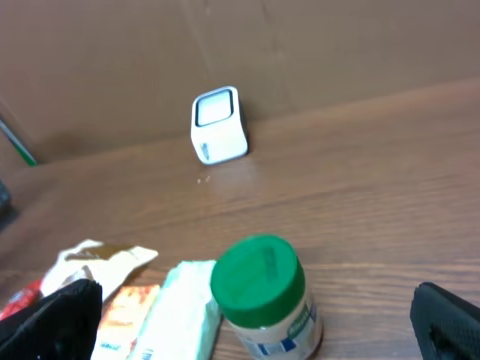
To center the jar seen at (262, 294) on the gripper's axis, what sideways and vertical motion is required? Right 2 mm, then down 85 mm.
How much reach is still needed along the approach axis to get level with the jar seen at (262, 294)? About 89 mm.
